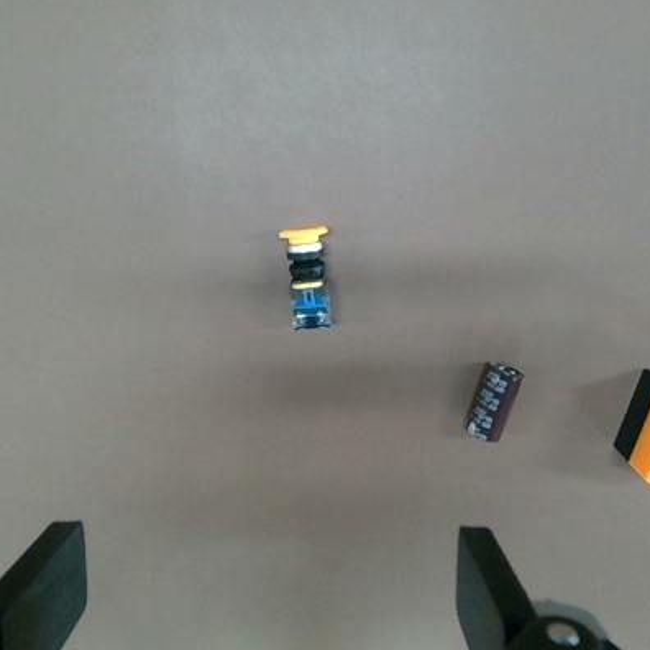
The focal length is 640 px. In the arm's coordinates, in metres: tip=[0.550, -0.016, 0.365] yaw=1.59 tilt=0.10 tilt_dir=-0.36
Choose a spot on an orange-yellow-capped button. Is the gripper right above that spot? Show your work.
Orange-yellow-capped button: at (307, 281)
Going straight down, the gripper lands at: (316, 298)
Gap right in the image ≈ -0.007 m
Gap up in the image ≈ 0.014 m
Image right, in the arm's axes = (cos(yaw), sin(yaw)) = (cos(1.59), sin(1.59)) = (-0.019, 1.000)
Image up, in the arm's axes = (-sin(yaw), cos(yaw)) = (-1.000, -0.019)
Move = gap right * image right + gap up * image up = -0.007 * (-0.019, 1.000) + 0.014 * (-1.000, -0.019) = (-0.014, -0.007) m
Goal = tip + move = (0.550, -0.016) + (-0.014, -0.007) = (0.536, -0.023) m
Length of the move = sqrt((-0.014)^2 + (-0.007)^2) = 0.016 m
Lined up (within 0.02 m)? 0.016 < 0.02, so yes
